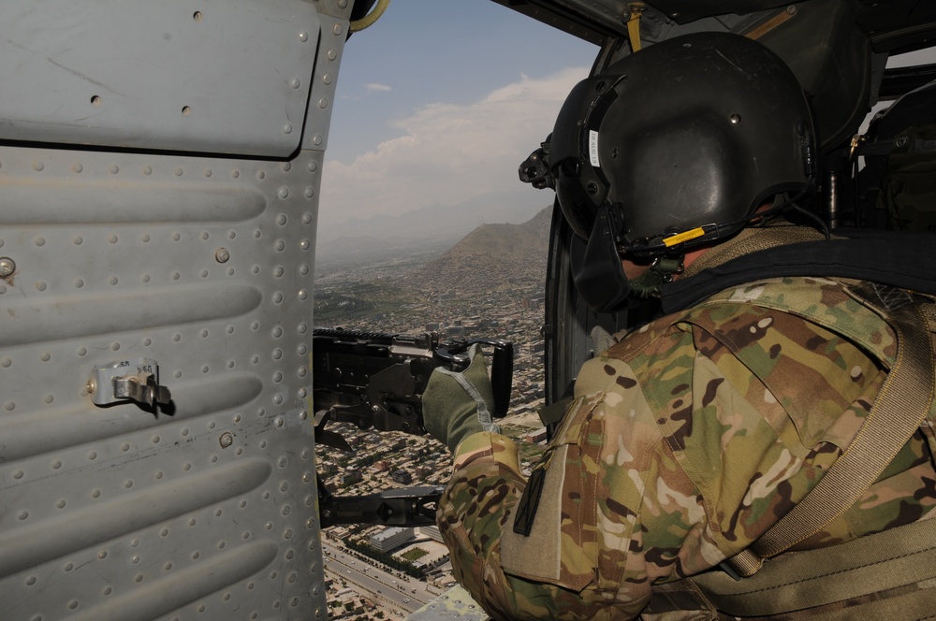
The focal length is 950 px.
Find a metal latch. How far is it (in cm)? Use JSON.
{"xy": [128, 382], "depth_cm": 97.4}
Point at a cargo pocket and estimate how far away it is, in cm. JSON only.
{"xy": [557, 512], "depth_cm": 92.6}
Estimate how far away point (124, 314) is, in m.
0.98
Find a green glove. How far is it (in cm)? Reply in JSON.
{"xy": [459, 402], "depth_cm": 126.1}
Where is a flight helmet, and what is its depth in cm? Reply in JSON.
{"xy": [676, 152], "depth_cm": 100.4}
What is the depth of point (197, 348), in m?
1.04
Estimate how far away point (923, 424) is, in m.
0.84
